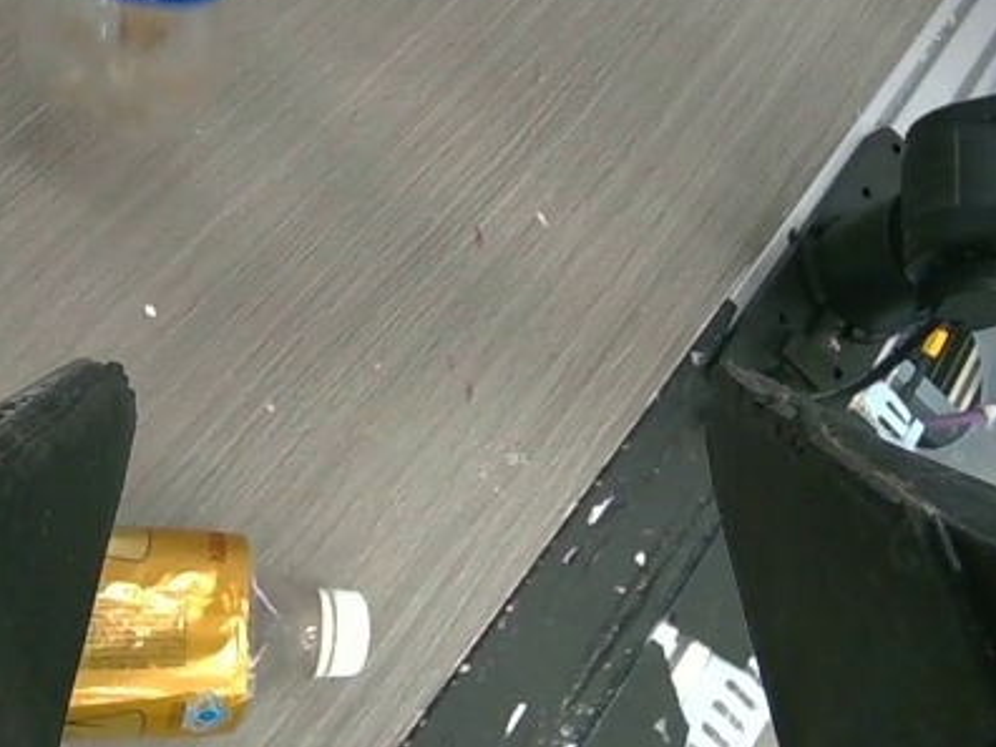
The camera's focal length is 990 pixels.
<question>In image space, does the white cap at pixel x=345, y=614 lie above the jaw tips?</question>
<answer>No</answer>
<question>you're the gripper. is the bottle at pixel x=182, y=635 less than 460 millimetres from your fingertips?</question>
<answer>Yes</answer>
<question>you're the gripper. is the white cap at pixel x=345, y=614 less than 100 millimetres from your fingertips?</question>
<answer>No</answer>
